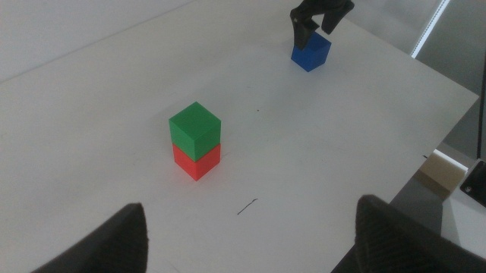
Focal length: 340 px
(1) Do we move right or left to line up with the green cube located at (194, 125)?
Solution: left
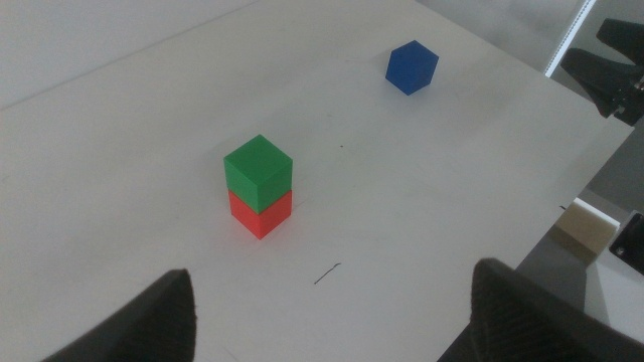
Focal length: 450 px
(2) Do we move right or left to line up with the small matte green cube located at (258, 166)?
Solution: left
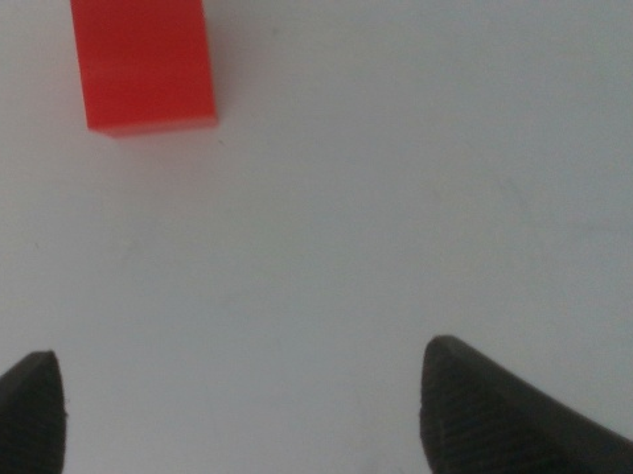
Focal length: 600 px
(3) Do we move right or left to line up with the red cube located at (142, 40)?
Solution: left
